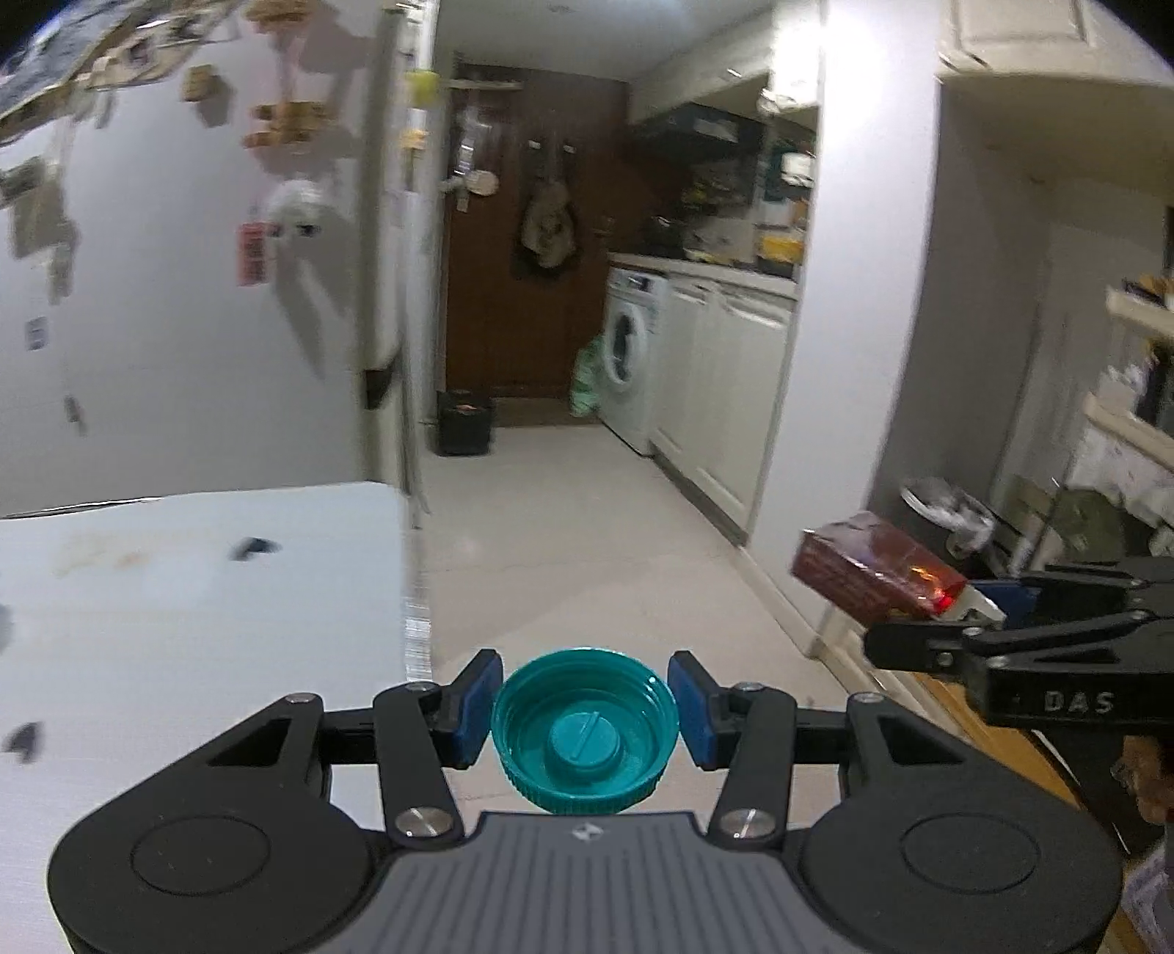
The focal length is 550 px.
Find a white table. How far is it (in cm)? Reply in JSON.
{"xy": [184, 588], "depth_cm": 25.6}
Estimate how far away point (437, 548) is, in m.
1.72
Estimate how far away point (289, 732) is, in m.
0.08
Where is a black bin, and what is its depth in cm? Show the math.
Position in the image: (464, 424)
Edges: (436, 422), (493, 426)
Size in pixels = sqrt((493 - 436)^2 + (426 - 422)^2) = 57 px
Physical size ≈ 25.3 cm
Depth = focal length * physical size / size in pixels = 550 * 25.3 / 57 = 244.1 cm
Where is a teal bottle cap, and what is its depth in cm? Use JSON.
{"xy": [585, 742], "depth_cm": 12.8}
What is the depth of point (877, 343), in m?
1.06
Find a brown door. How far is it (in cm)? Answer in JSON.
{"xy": [489, 275], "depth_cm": 264.8}
